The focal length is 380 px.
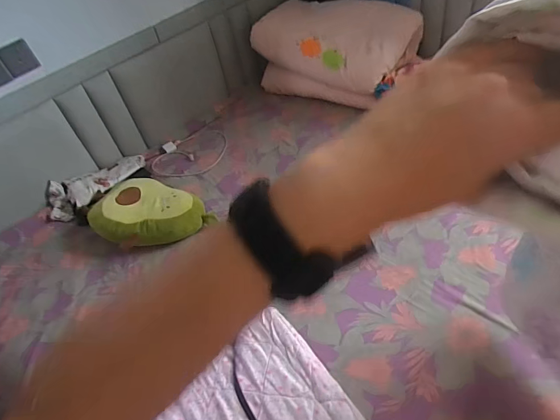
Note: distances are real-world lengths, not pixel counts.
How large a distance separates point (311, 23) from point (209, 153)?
650mm

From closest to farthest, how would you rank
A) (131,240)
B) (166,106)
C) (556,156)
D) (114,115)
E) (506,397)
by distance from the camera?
(556,156)
(506,397)
(131,240)
(114,115)
(166,106)

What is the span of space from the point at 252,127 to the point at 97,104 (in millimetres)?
540

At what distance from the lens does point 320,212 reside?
0.176m

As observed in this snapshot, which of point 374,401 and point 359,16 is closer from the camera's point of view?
point 374,401

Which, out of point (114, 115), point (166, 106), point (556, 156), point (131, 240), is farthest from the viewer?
point (166, 106)

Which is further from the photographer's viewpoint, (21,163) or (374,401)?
(21,163)

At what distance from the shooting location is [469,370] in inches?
30.35

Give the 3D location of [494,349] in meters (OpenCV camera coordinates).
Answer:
(0.441, 0.286, 0.786)

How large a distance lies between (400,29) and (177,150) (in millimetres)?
957

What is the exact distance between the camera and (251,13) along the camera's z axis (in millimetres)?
1539

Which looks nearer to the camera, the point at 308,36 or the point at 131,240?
the point at 131,240

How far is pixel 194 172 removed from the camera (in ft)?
4.460

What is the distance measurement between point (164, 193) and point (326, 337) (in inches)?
25.06

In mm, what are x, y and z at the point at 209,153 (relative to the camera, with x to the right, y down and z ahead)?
(-260, -209, 1415)

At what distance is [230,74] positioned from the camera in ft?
5.230

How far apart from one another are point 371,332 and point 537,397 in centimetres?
32.3

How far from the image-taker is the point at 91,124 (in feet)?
4.287

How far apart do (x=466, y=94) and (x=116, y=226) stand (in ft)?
3.457

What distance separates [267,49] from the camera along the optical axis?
151.8cm

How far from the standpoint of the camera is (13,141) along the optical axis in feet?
3.860

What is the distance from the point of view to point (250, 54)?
159.0 cm

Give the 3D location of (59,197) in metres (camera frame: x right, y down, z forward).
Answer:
(-0.722, -0.040, 1.253)
